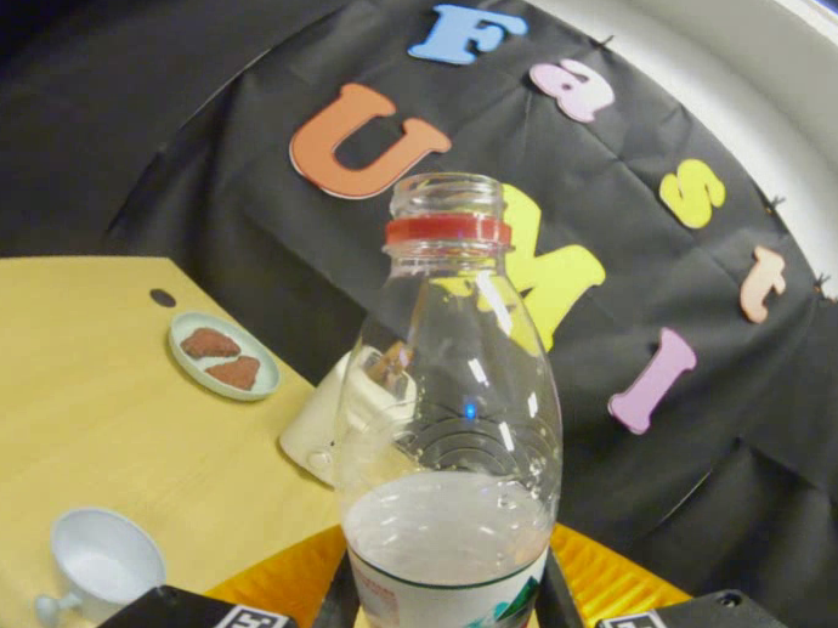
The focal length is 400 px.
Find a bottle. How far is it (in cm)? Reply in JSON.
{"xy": [446, 457], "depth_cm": 8.7}
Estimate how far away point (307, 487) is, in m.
0.485
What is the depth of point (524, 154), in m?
0.785
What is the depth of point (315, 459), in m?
0.475
